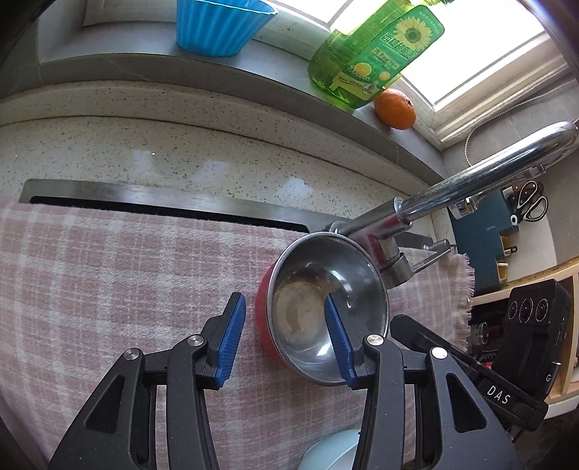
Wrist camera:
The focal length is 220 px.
<question>For this image, determine the depth of the spot at pixel (x=358, y=92).</question>
<answer>From the lens, the spot at pixel (x=358, y=92) is about 22.3 centimeters away.</answer>
<question>Looking at this photo, what's the depth of the spot at pixel (x=453, y=165)?</question>
<answer>From where the picture was taken, the spot at pixel (x=453, y=165) is about 41.7 centimeters away.</answer>
<question>How much distance separates the camera from the spot at pixel (x=178, y=304)?</question>
<answer>The camera sees the spot at pixel (x=178, y=304) at a depth of 14.6 centimeters.</answer>
<question>Distance of the spot at pixel (x=405, y=265) from the lens?</question>
<answer>Measured from the camera, the spot at pixel (x=405, y=265) is 21.8 centimeters away.</answer>
<question>Please report the distance between the lens and the spot at pixel (x=266, y=189).</question>
<answer>As far as I can tell, the spot at pixel (x=266, y=189) is 25.6 centimeters from the camera.</answer>
<question>Would you say the spot at pixel (x=153, y=154) is behind the spot at pixel (x=162, y=268), depth-wise, from the camera's view?</question>
<answer>Yes</answer>
<question>Estimate the true distance between the spot at pixel (x=453, y=165) and the spot at pixel (x=162, y=268).</question>
<answer>Going straight from the spot at pixel (x=453, y=165) to the spot at pixel (x=162, y=268) covers 61.9 centimeters.</answer>
